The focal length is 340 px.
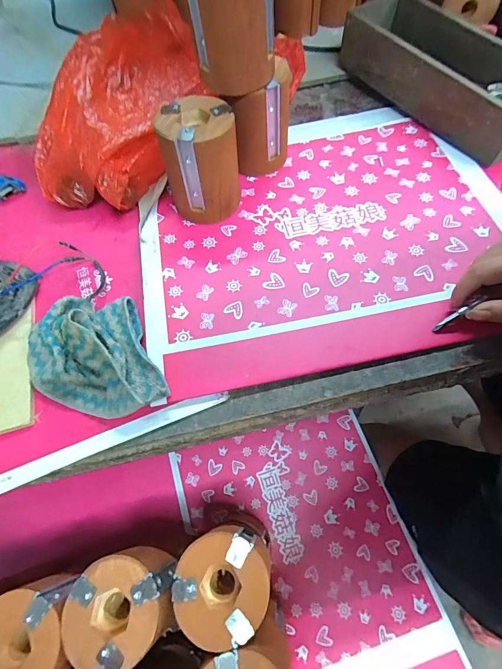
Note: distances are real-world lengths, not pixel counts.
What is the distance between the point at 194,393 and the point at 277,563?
297 millimetres

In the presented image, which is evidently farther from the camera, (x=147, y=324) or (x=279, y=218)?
(x=279, y=218)

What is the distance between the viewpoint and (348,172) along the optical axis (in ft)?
1.405

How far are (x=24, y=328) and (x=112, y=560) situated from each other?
0.767 feet

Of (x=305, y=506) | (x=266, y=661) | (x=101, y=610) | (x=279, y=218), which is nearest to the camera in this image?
(x=266, y=661)

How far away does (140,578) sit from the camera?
282 millimetres

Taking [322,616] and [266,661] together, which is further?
[322,616]

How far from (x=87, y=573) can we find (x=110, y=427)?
120 millimetres

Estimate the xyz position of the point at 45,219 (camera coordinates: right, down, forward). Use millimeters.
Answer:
(-257, -144, 426)

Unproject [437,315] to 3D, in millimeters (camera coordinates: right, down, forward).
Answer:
(180, -18, 328)

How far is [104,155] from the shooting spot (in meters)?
0.368

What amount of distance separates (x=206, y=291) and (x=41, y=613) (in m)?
0.309

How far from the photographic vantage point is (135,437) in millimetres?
294

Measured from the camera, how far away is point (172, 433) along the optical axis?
0.297 meters

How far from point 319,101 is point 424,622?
707mm

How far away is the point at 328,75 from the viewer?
1.695 ft

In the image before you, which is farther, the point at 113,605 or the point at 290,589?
the point at 290,589

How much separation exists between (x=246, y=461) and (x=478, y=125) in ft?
1.712

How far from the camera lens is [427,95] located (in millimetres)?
430

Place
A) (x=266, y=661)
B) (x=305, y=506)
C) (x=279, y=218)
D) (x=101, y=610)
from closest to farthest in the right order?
(x=266, y=661)
(x=101, y=610)
(x=279, y=218)
(x=305, y=506)

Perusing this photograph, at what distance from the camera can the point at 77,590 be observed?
27.9 cm

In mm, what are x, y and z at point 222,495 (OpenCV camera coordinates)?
(-40, 229, 484)

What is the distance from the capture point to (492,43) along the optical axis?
1.441ft
